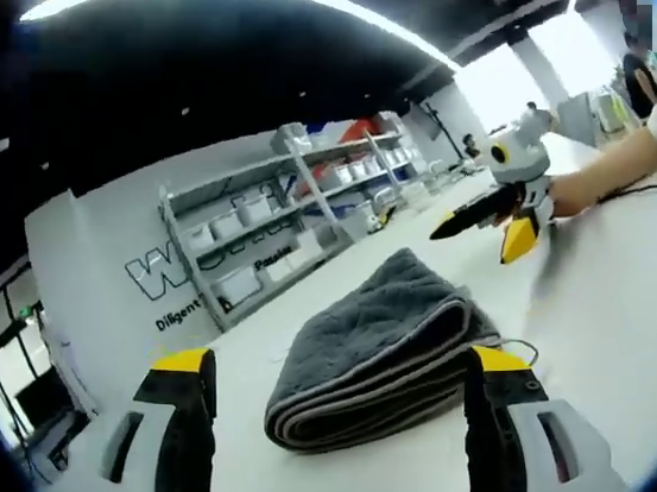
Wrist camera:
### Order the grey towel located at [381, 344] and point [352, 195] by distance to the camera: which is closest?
grey towel located at [381, 344]

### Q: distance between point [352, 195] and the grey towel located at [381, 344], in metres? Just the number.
3.88

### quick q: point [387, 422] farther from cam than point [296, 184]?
no

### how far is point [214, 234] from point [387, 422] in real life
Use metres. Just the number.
2.37

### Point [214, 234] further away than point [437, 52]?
no

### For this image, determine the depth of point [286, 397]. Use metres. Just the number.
0.16

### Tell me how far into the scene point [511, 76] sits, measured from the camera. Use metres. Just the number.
3.44

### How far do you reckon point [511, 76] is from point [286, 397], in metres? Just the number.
6.39

